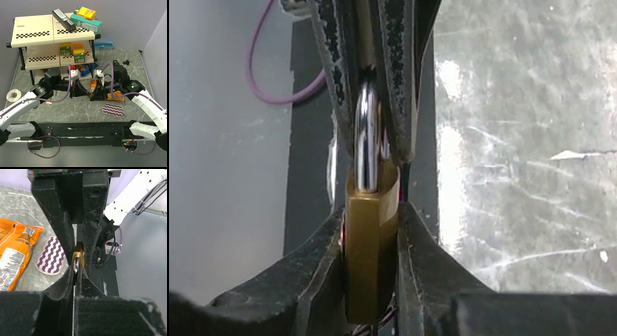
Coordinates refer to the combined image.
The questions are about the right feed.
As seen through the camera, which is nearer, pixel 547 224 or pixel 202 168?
pixel 547 224

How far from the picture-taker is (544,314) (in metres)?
0.03

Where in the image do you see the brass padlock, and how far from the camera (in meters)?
[372,229], 0.102 meters

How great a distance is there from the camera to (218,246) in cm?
48.8

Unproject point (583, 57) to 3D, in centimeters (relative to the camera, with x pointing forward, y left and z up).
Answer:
(41.0, -17.2, 9.9)

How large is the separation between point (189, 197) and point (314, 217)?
0.17 meters

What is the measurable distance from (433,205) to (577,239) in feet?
0.41

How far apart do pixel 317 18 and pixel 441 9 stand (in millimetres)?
413

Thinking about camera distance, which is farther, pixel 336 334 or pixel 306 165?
pixel 306 165

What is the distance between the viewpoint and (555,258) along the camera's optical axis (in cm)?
37.2

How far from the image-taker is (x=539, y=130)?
40.6cm

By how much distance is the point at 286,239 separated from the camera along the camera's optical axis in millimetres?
460

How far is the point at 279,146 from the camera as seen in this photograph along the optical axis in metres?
0.50

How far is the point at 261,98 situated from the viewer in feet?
1.71

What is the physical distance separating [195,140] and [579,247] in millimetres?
434

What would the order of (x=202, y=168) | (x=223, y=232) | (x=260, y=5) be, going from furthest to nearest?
(x=260, y=5), (x=202, y=168), (x=223, y=232)

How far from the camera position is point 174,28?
0.62 metres

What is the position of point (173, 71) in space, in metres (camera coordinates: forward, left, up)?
(0.592, 0.288, 0.126)
